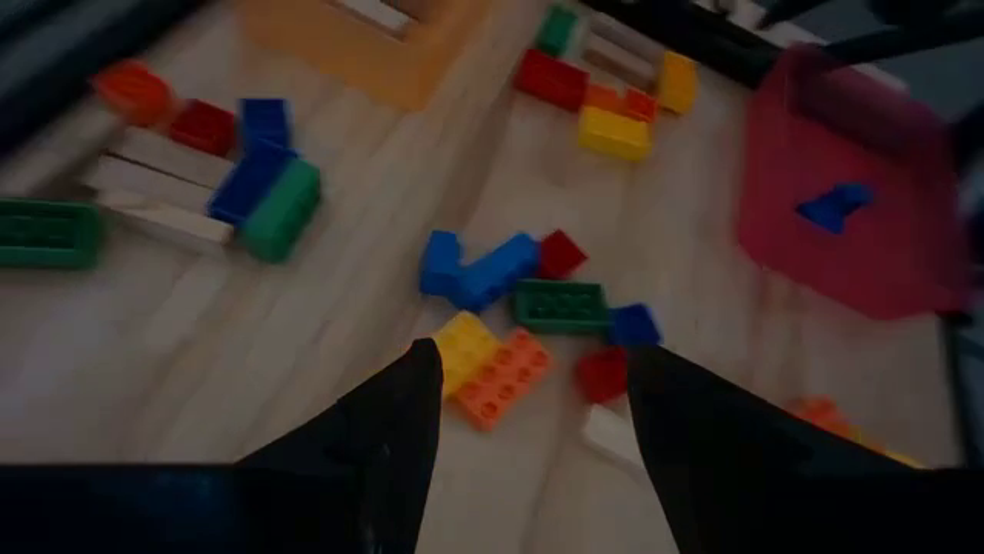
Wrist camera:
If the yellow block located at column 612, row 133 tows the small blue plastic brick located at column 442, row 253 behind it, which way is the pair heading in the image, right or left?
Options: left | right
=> right
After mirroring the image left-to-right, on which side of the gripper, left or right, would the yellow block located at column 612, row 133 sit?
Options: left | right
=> left
